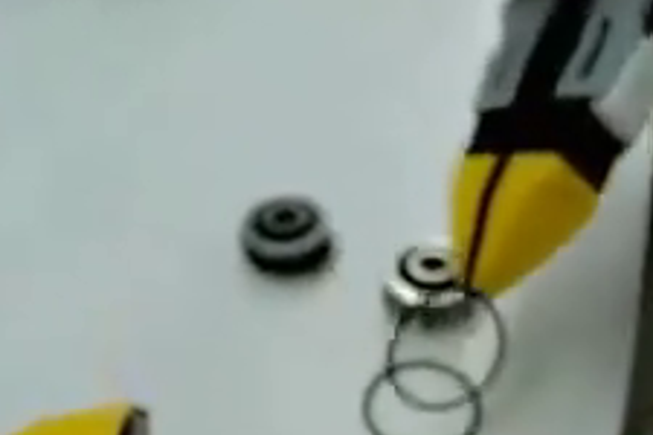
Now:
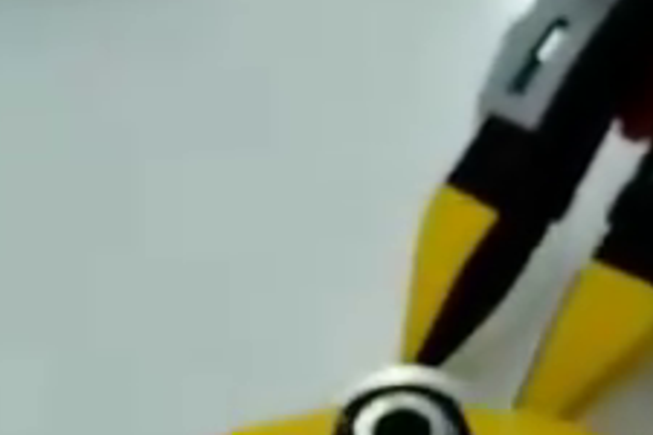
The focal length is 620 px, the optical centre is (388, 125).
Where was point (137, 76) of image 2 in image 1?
[169, 54]
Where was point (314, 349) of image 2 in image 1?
[260, 197]
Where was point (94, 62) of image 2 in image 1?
[137, 42]
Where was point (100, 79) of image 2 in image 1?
[143, 54]
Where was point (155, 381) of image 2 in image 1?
[176, 208]
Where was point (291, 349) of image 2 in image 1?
[249, 196]
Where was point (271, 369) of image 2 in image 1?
[237, 204]
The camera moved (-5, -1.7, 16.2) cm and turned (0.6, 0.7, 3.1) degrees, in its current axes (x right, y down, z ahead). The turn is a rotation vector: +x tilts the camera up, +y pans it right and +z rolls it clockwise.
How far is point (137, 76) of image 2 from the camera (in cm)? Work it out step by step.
In image 1: (169, 54)
Lens distortion: too large to triangulate
Depth ≈ 33.6 cm
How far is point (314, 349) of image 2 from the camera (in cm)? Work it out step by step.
In image 1: (260, 197)
Lens distortion: too large to triangulate
Depth ≈ 16.5 cm
